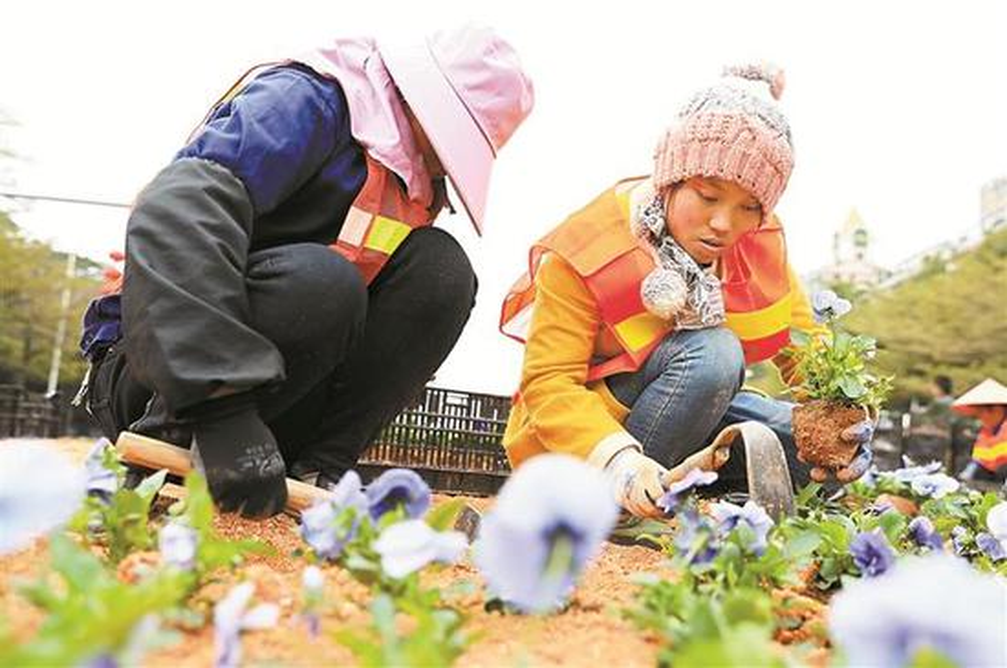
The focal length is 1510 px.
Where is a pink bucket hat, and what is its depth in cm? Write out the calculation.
Position in the image: (464, 101)
Opposite edges: (443, 32), (480, 233)
Span in the image = sqrt((480 - 443)**2 + (233 - 32)**2) = 204 px
Real span ~ 30.3 cm
Distance from the camera = focal length * real span / span in the image = 1510 * 30.3 / 204 = 224.3 cm
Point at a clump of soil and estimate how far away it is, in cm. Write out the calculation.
Position in the image: (824, 432)
Opposite edges: (822, 467), (826, 401)
Span in the image = sqrt((826 - 822)**2 + (467 - 401)**2) = 66 px
Real span ~ 10.3 cm
Distance from the camera = focal length * real span / span in the image = 1510 * 10.3 / 66 = 235.7 cm
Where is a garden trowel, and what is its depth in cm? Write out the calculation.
Position in the image: (295, 487)
Opposite edges: (116, 447), (478, 527)
Span in the image = sqrt((478 - 116)**2 + (527 - 447)**2) = 371 px
Real span ~ 47.7 cm
Distance from the camera = focal length * real span / span in the image = 1510 * 47.7 / 371 = 194.1 cm
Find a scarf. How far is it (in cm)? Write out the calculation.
Position in the image: (676, 275)
Opposite edges: (639, 207), (702, 328)
Span in the image = sqrt((702 - 639)**2 + (328 - 207)**2) = 136 px
Real span ~ 22.1 cm
Distance from the camera = focal length * real span / span in the image = 1510 * 22.1 / 136 = 245.4 cm
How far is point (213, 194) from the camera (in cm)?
194.3
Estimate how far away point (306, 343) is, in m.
2.111
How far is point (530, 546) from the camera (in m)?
1.366
